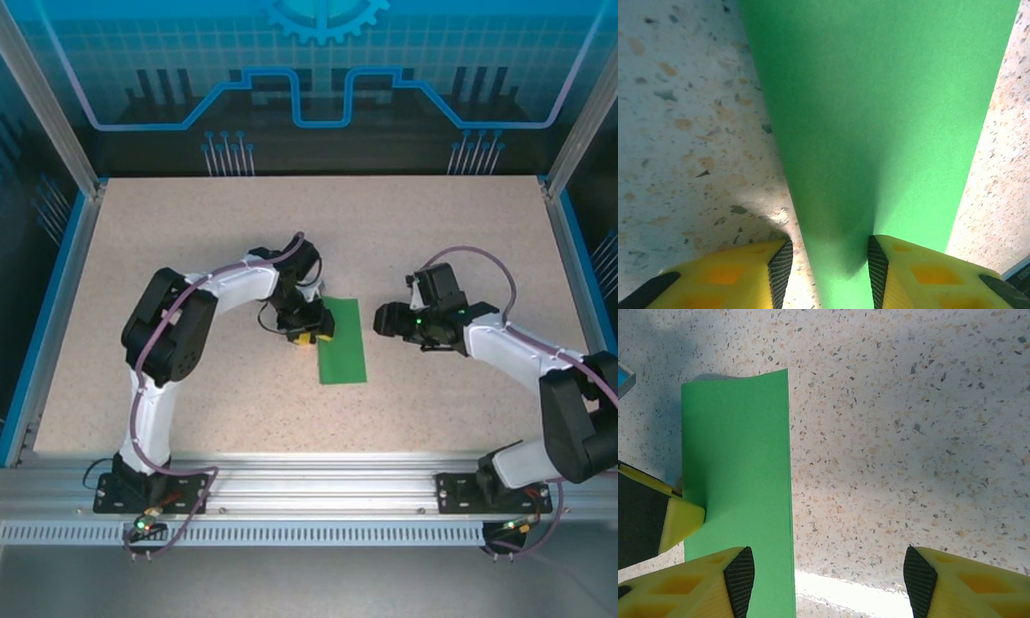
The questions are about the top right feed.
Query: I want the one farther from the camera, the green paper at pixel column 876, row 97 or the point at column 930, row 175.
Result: The point at column 930, row 175
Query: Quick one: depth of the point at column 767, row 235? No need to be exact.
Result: About 8 centimetres
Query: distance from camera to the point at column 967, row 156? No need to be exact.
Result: About 12 centimetres
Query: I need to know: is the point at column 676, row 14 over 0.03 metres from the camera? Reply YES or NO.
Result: YES
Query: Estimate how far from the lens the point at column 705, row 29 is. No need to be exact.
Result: About 5 centimetres
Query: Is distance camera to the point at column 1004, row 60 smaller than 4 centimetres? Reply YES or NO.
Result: NO
